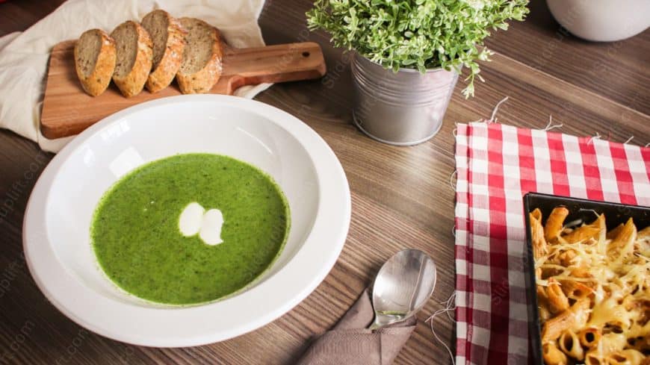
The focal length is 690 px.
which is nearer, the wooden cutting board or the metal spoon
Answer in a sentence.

The metal spoon is nearer the lens.

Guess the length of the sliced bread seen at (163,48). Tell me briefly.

Looks like 8.6 centimeters.

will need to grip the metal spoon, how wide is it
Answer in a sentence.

It measures about 4.8 centimeters.

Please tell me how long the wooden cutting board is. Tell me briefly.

Best guess, 31.8 centimeters.

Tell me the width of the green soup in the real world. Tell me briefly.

Close to 17.5 centimeters.

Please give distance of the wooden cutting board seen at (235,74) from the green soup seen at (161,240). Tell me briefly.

Roughly 24.5 centimeters.

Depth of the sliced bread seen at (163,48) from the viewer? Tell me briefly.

Around 75.7 centimeters.

